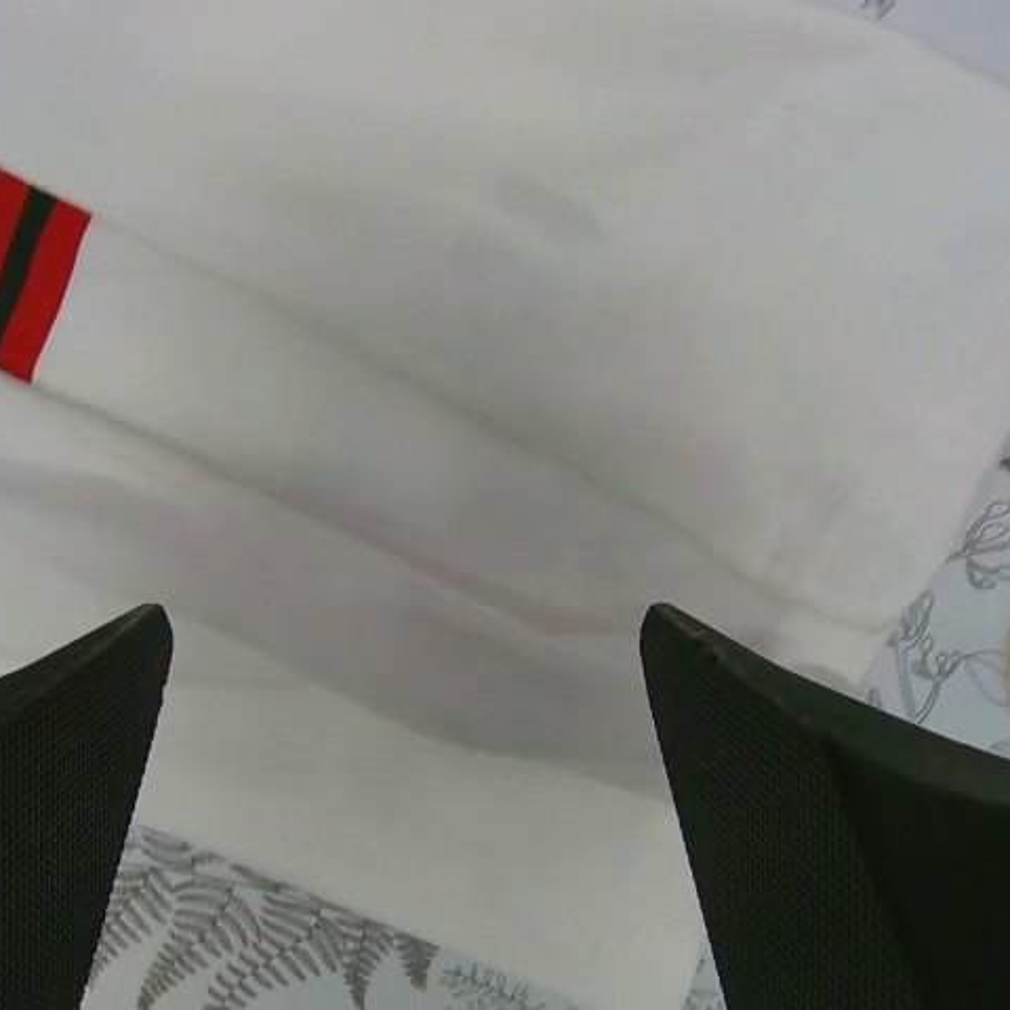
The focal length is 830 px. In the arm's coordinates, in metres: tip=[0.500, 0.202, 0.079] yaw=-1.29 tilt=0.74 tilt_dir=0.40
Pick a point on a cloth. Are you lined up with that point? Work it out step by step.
Cloth: pixel (453, 485)
Where the gripper would land if it went straight down: (431, 557)
Gap right in the image ≈ 0.005 m
Gap up in the image ≈ 0.018 m
Image right, in the arm's axes = (cos(yaw), sin(yaw)) = (cos(-1.29), sin(-1.29)) = (0.277, -0.961)
Image up, in the arm's axes = (-sin(yaw), cos(yaw)) = (0.961, 0.277)
Move = gap right × image right + gap up × image up = 0.005 × (0.277, -0.961) + 0.018 × (0.961, 0.277) = (0.019, 0.000) m
Target = tip + move = (0.500, 0.202) + (0.019, 0.000) = (0.519, 0.202) m
Length of the move = √(0.019² + 0.000²) = 0.019 m
Lined up (within 0.02 m)? 0.019 < 0.02, so yes
